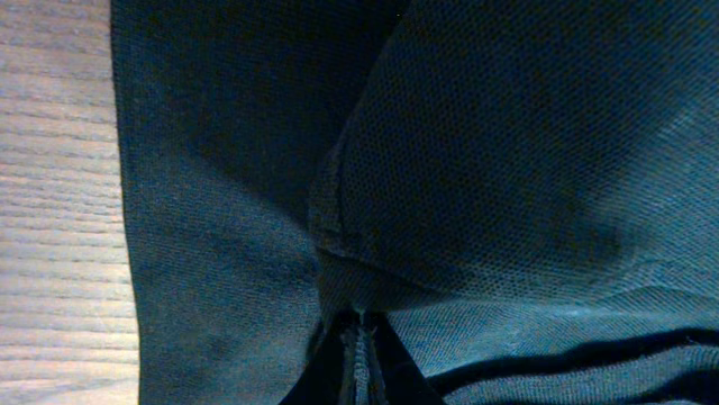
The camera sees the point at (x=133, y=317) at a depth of 0.117 meters.
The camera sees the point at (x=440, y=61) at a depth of 0.062 meters.
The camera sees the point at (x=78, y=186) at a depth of 0.094 meters.
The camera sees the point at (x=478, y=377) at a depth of 0.109 meters.
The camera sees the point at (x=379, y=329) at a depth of 0.083 meters.
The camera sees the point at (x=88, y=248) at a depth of 0.103 meters.
